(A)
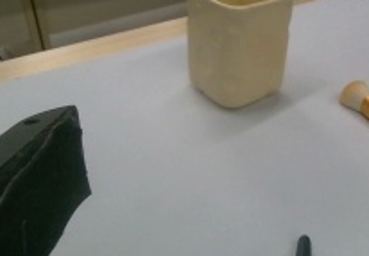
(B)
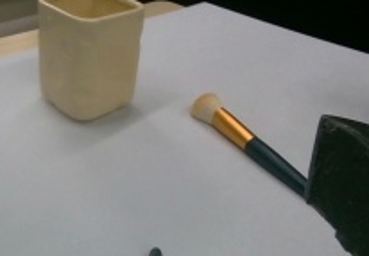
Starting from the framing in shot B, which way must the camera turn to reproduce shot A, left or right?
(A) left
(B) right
A
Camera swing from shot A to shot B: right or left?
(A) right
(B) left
A
